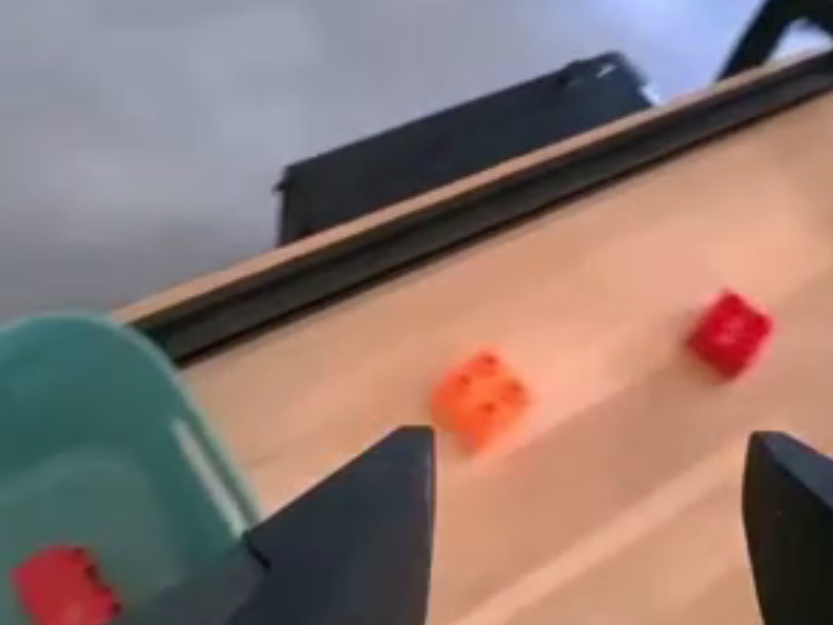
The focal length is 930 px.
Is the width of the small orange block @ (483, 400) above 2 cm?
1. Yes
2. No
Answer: 1
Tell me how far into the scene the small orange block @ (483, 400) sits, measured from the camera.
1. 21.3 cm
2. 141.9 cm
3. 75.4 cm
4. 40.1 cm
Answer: 4
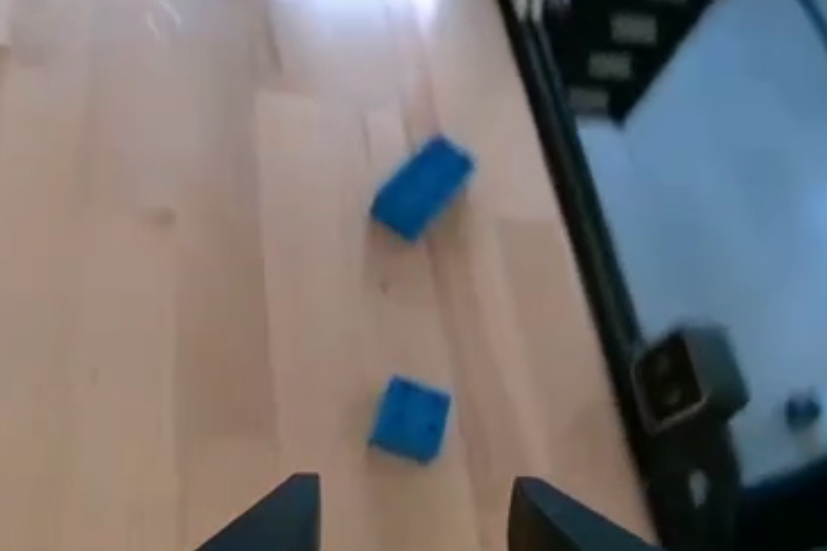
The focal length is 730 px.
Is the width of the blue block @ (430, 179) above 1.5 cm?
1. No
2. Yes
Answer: 2
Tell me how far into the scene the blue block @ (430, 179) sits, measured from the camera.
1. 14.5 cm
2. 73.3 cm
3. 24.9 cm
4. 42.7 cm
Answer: 4
